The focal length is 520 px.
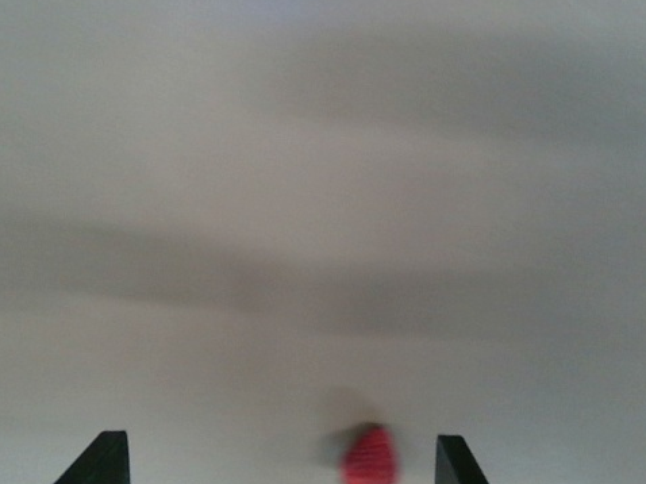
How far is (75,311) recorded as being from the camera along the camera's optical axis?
253mm

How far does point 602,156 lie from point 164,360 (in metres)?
0.228

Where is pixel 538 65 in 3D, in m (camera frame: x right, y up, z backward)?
(0.085, 0.069, -0.207)

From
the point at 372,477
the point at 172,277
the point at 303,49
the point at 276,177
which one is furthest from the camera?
the point at 372,477

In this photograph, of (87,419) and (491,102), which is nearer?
(491,102)

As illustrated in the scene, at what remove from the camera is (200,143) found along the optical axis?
21.7cm

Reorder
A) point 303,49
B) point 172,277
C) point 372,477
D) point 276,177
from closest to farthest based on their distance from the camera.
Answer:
point 303,49, point 276,177, point 172,277, point 372,477

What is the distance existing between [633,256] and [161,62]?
0.744ft

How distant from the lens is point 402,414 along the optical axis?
0.287m

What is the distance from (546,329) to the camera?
264 millimetres

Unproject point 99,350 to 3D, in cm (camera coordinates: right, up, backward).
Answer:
(-11.4, -5.5, -26.4)

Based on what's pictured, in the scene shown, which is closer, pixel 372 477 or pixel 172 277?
pixel 172 277

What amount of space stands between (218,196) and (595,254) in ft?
0.579

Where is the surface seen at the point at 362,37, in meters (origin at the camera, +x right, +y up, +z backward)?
(0.015, 0.078, -0.200)

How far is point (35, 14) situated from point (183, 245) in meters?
0.106

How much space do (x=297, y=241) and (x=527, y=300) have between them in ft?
0.384

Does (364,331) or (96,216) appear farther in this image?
(364,331)

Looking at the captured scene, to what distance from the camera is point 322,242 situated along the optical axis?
9.42 inches

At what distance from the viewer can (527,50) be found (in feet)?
0.670

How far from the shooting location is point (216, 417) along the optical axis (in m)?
0.285

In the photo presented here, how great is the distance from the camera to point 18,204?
0.227 meters

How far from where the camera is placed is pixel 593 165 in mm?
225

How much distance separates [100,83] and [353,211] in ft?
0.378
